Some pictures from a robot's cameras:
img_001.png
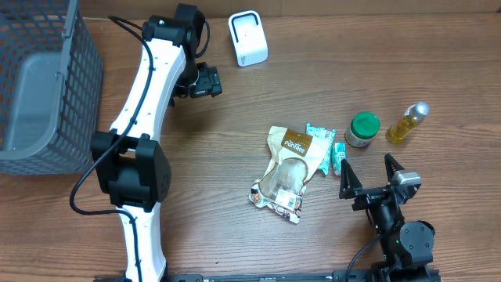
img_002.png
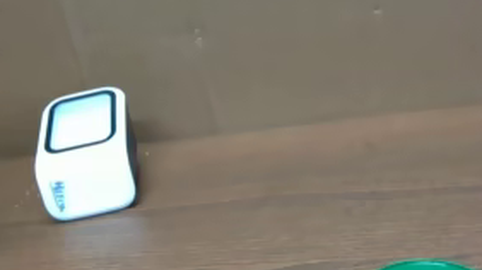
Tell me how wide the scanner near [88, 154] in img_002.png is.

Approx. 9.4 centimeters.

